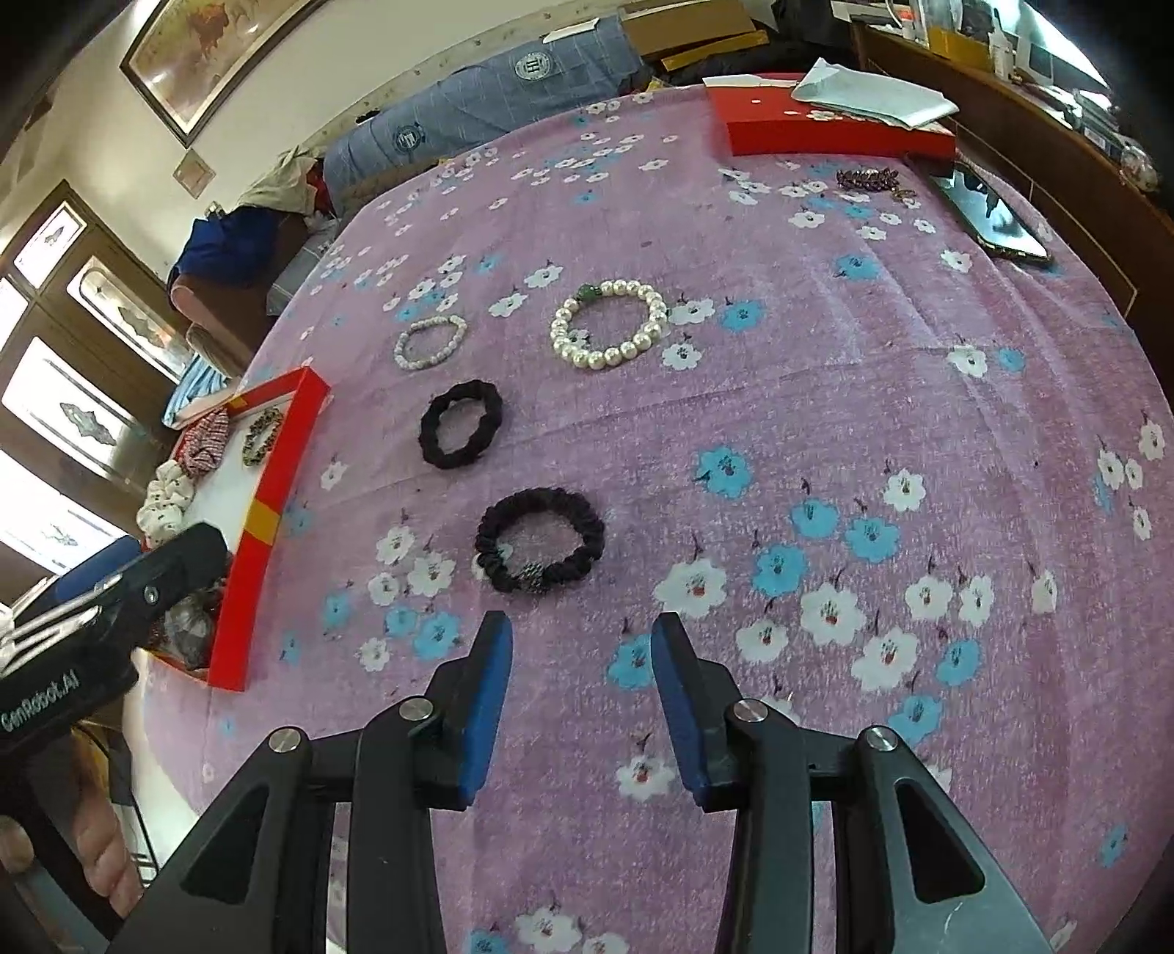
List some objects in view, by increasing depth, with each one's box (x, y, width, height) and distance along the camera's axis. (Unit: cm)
1. black hair tie: [475, 488, 130, 106]; 18.5 cm
2. red box: [187, 367, 142, 324]; 22.1 cm
3. dark beaded bracelet: [836, 167, 63, 25]; 22.1 cm
4. pearl bracelet: [550, 279, 117, 92]; 22.7 cm
5. black hair tie: [419, 380, 84, 90]; 24.4 cm
6. dark beaded bracelet: [242, 407, 42, 60]; 33.8 cm
7. red checkered scrunchie: [175, 407, 54, 74]; 34.2 cm

